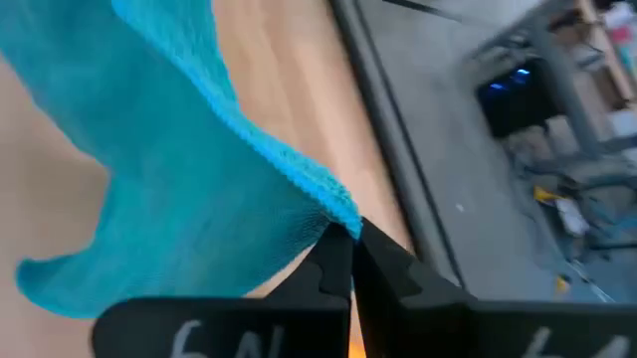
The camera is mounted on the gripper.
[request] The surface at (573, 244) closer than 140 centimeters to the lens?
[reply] No
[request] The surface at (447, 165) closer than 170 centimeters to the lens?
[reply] No
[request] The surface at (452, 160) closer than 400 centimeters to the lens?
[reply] Yes
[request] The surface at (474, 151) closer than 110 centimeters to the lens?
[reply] No
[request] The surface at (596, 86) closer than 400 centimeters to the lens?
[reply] Yes
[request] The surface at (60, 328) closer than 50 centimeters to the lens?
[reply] Yes
